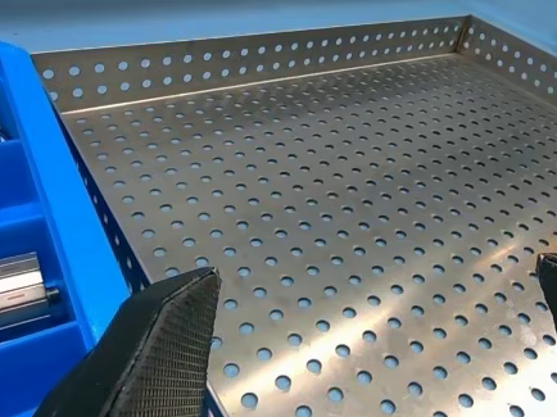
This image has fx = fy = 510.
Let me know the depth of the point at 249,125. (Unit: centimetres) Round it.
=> Somewhere near 35 cm.
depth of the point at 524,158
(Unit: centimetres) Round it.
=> The camera is 35 cm from the point at 524,158.
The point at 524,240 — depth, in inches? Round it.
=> 11 in, roughly.
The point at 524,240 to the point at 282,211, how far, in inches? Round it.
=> That's roughly 6 in.
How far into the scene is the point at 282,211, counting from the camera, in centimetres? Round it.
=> Roughly 28 cm.
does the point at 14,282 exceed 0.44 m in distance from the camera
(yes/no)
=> No.
